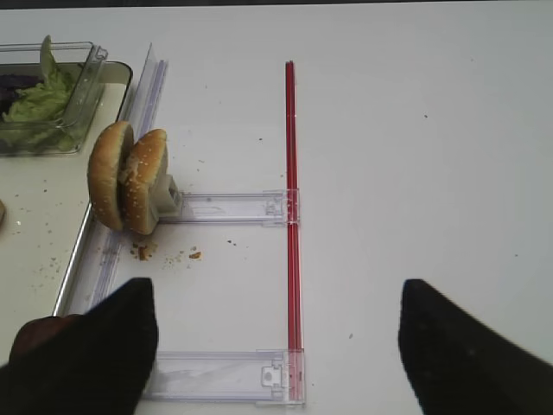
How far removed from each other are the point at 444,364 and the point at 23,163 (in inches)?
18.64

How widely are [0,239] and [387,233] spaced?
0.36m

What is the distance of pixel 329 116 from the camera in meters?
0.49

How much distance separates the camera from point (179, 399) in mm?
311

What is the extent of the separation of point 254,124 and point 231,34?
7.17 inches

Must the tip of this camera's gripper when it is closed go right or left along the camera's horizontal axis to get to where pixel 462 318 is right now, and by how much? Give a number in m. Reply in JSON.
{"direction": "right", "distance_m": 0.040}

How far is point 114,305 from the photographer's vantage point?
98 mm

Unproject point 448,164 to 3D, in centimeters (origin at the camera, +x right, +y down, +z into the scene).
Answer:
(17.6, -3.1, 44.0)

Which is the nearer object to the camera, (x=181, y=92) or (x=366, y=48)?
(x=181, y=92)

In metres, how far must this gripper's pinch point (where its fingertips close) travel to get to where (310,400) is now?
0.23

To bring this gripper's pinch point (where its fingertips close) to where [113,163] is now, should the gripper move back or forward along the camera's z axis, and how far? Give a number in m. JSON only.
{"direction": "forward", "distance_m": 0.198}

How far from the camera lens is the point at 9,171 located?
44.1 centimetres

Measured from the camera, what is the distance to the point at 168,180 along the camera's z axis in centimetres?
37.1

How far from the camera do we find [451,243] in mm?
385

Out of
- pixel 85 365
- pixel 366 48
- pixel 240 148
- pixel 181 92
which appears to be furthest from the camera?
pixel 366 48

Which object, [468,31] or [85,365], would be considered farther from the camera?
[468,31]

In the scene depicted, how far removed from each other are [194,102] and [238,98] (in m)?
0.05

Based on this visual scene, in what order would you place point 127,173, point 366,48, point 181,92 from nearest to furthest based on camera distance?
point 127,173 → point 181,92 → point 366,48

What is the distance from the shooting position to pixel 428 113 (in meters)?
0.49

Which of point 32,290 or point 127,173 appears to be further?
point 32,290

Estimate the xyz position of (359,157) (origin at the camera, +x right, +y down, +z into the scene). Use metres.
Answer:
(0.085, -0.039, 0.449)

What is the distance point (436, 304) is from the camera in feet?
0.33

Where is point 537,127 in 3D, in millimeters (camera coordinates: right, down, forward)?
(286, -74, 470)

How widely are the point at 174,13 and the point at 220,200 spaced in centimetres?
35.0

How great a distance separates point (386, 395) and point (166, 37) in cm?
51.0

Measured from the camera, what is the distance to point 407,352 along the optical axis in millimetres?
113

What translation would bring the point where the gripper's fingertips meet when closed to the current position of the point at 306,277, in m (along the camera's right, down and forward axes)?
(0.024, 0.039, 0.248)
